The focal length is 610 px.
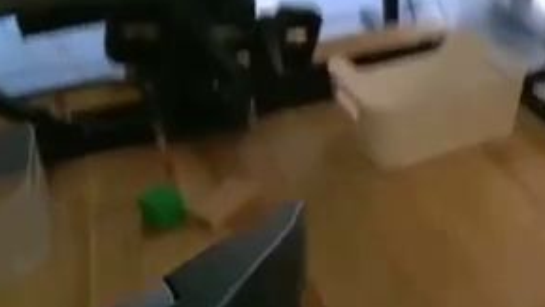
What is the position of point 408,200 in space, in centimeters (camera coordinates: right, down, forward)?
(13.6, 4.7, 60.5)

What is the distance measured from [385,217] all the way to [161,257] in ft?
0.679

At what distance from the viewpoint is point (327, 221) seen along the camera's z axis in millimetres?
596

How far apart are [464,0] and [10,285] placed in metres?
3.167

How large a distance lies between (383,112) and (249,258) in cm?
52.7

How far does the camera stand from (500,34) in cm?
289.2

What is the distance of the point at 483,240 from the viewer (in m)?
0.543

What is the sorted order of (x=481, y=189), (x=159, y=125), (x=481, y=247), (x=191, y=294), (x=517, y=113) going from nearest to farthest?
(x=191, y=294) → (x=481, y=247) → (x=481, y=189) → (x=517, y=113) → (x=159, y=125)

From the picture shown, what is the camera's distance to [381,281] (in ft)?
1.713

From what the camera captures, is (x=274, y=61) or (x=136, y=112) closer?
(x=274, y=61)

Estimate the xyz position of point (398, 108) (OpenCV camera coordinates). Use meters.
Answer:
(0.125, -0.045, 0.598)

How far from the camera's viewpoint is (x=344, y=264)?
544 mm

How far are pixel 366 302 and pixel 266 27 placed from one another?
0.253 meters

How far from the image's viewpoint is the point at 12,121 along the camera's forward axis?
72.0 cm

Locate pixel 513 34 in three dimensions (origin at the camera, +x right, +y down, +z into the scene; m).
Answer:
(1.192, -0.589, 2.871)

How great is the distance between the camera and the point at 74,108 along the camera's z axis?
83.2 cm

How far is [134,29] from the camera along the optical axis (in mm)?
527

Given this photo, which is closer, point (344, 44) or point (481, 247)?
point (481, 247)

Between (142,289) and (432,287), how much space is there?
245 mm

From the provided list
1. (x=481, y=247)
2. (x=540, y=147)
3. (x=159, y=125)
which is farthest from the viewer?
(x=159, y=125)

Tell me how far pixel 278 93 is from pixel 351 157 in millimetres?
159

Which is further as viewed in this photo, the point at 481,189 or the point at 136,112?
the point at 136,112

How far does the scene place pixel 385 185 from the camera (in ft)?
2.068
